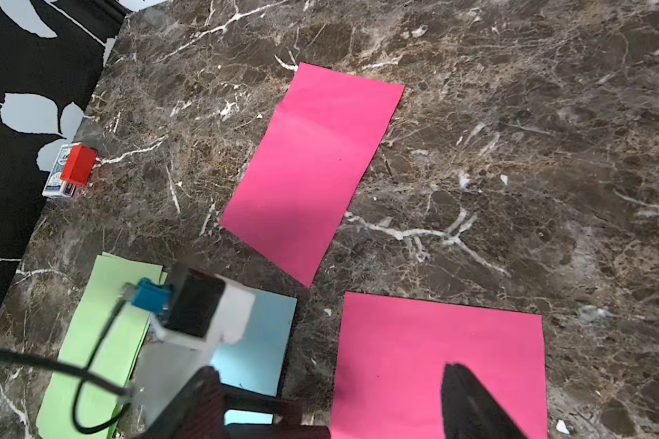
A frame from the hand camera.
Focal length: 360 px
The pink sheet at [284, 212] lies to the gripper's left.
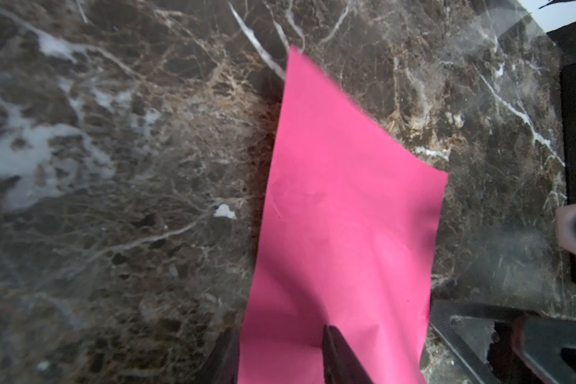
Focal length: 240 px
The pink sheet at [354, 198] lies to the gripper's right.
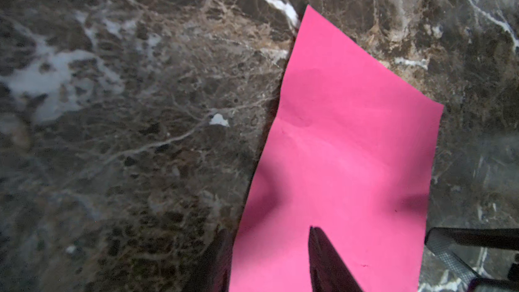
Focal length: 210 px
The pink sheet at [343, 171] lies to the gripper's right.
